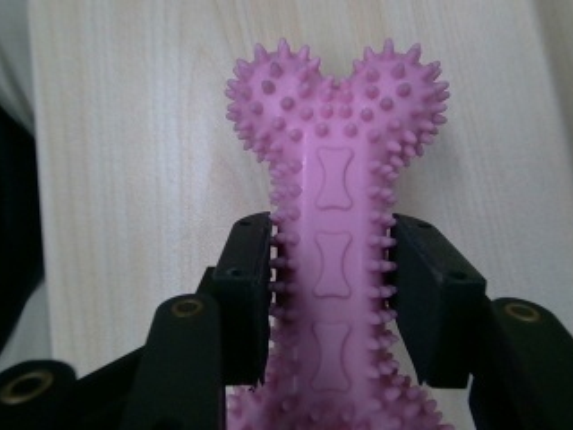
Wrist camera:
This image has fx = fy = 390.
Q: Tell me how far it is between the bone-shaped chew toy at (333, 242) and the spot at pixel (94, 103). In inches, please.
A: It's about 4.8 in.
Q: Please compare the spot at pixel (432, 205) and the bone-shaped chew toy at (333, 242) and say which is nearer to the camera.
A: It's the bone-shaped chew toy at (333, 242).
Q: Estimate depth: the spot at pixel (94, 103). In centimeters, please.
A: Roughly 15.1 cm from the viewpoint.
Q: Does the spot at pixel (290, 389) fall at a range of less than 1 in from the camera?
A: No.
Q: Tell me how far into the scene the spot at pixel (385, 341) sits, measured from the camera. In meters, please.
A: It's about 0.075 m away.
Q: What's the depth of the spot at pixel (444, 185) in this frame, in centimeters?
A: That's 13.2 cm.
